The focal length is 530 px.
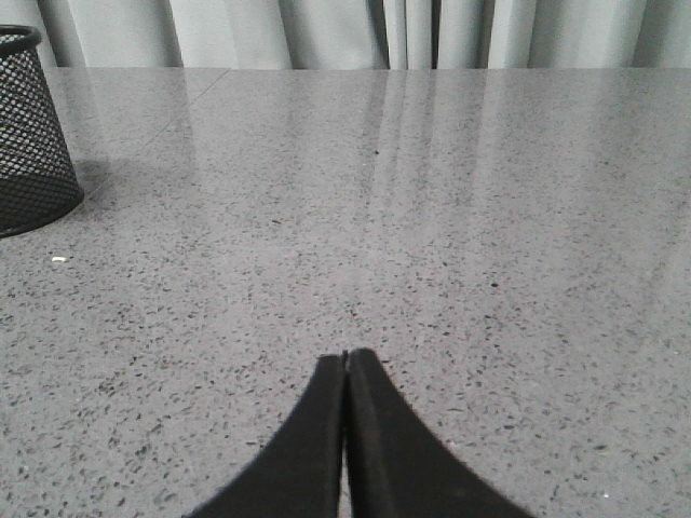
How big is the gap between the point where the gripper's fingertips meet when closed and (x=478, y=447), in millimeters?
77

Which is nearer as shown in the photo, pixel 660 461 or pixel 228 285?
pixel 660 461

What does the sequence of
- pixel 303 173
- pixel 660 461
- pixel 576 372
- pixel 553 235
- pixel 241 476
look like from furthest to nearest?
pixel 303 173
pixel 553 235
pixel 576 372
pixel 660 461
pixel 241 476

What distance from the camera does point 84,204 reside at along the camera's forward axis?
1.066 ft

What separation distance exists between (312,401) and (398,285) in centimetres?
16.2

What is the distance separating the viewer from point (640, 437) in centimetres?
17.5

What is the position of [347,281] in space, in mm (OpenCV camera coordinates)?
(-1, 16, 252)

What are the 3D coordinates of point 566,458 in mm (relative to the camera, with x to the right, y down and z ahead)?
(69, 67, 169)

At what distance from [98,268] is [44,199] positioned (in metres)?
0.069

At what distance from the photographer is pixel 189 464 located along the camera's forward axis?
0.169 m

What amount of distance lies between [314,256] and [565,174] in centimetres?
18.8

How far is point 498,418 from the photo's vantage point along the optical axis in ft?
0.600

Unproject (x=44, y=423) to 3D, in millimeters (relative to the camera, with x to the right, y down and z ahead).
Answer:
(-105, 61, 184)

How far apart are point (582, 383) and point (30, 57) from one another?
29.9 centimetres

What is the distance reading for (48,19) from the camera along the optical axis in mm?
625

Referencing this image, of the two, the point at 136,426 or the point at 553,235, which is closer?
the point at 136,426

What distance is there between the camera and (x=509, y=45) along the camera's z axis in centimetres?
59.2

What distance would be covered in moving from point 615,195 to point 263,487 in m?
0.316

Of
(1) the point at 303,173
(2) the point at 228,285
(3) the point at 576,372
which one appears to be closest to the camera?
(3) the point at 576,372

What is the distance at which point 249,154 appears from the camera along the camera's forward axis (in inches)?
15.47

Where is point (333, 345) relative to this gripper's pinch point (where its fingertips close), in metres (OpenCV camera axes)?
(-0.007, 0.008, 0.098)

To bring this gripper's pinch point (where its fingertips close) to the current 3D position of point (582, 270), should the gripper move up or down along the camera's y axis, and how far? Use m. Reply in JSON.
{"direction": "up", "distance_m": 0.021}

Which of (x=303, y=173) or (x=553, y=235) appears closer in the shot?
(x=553, y=235)

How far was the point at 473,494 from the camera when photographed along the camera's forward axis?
0.064 m

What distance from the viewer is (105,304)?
241 millimetres

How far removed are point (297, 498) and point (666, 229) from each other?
0.290m

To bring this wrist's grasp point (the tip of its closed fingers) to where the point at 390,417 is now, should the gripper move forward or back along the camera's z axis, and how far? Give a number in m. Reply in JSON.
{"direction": "back", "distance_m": 0.032}
